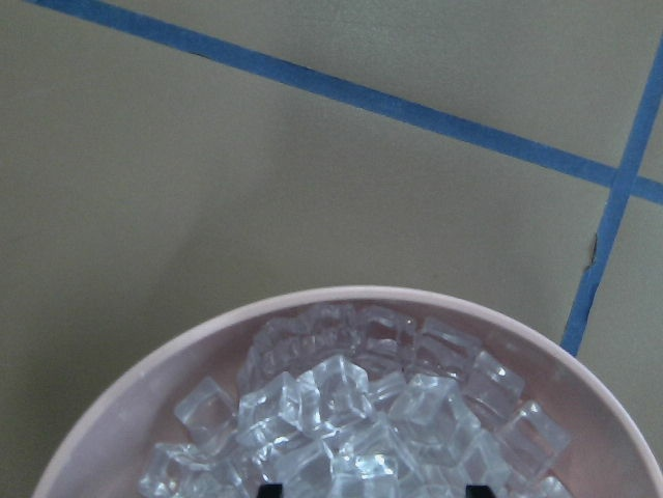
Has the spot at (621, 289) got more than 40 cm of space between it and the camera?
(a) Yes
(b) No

b

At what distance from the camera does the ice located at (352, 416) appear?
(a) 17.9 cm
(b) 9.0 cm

a

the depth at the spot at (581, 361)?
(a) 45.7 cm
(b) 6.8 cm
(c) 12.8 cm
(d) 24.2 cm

d

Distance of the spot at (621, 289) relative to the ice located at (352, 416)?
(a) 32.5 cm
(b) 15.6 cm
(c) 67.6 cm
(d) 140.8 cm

b

